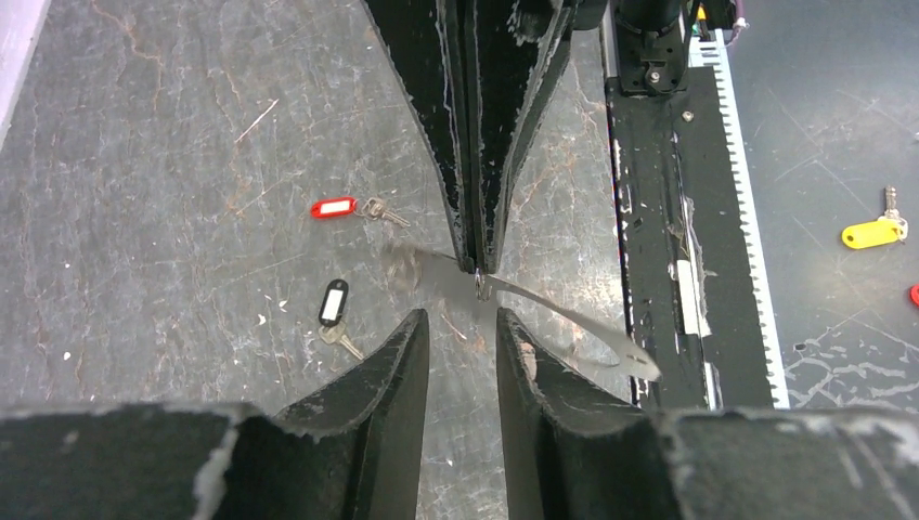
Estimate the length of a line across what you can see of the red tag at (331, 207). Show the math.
True size ~ 5.1 cm
Endpoints: (310, 211), (357, 204)
Size in pixels = sqrt((357 - 310)**2 + (211 - 204)**2) = 48 px
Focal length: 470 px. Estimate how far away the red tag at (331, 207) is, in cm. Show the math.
Distance from the camera = focal length * true size / size in pixels = 470 * 5.1 / 48 = 49.9 cm
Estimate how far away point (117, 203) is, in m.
0.51
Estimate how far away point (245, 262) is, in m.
0.48
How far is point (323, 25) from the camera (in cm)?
56.2
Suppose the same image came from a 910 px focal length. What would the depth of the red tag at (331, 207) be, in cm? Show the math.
Distance from the camera = focal length * true size / size in pixels = 910 * 5.1 / 48 = 96.7 cm
